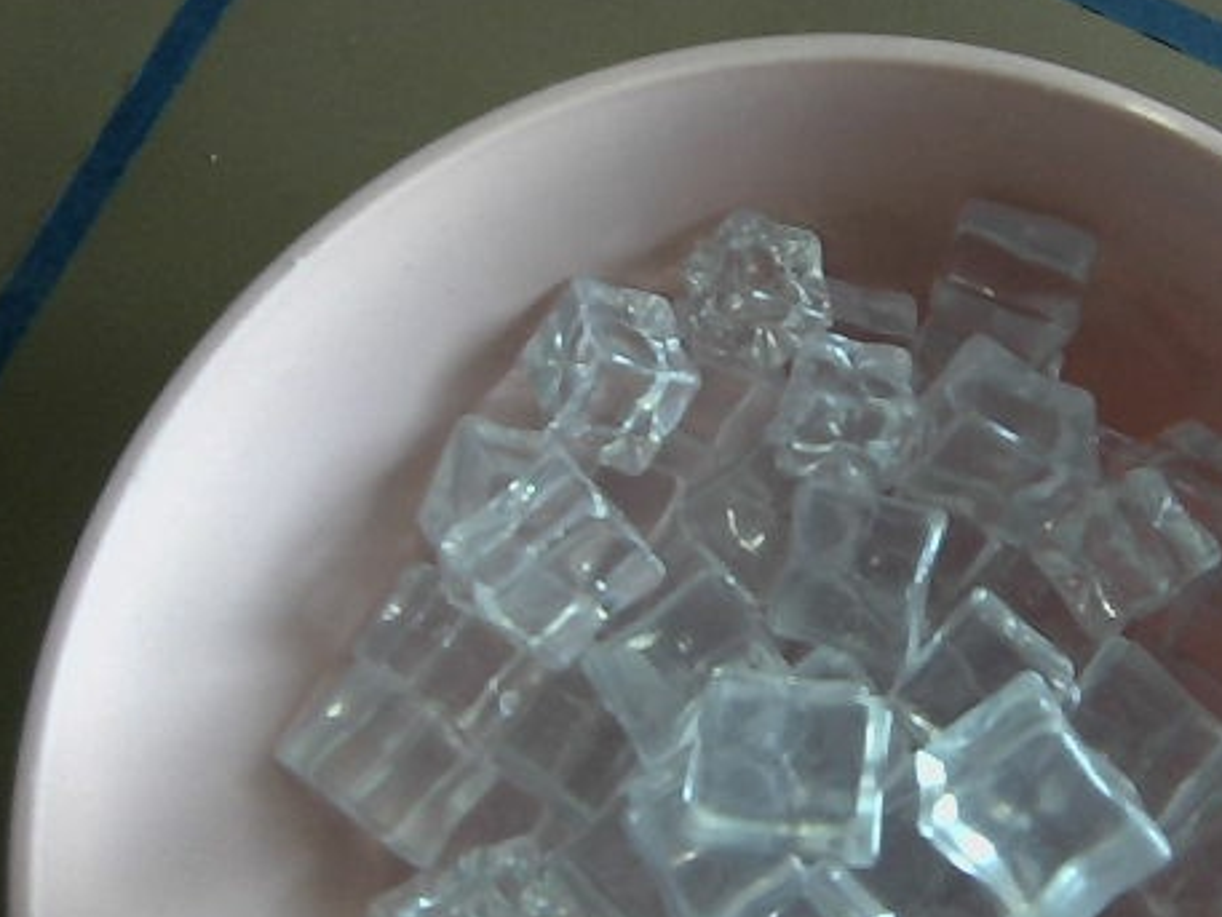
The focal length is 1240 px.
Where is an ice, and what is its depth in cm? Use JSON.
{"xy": [1030, 811], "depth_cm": 18.0}
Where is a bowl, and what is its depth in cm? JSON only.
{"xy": [180, 878], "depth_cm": 17.6}
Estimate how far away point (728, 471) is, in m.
0.198
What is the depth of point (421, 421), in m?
0.204
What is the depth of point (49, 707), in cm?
15.3
